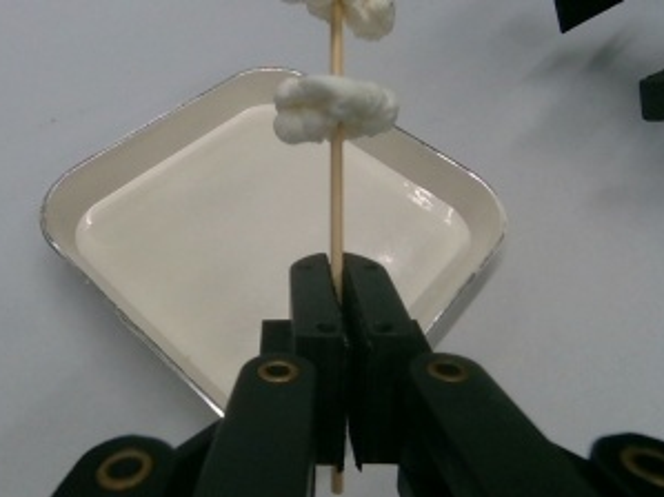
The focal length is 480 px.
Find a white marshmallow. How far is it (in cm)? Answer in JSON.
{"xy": [323, 100], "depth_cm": 10.5}
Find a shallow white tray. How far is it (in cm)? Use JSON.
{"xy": [185, 216], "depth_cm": 21.1}
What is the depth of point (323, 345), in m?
0.079
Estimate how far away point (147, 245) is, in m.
0.202
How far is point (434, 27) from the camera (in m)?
0.317
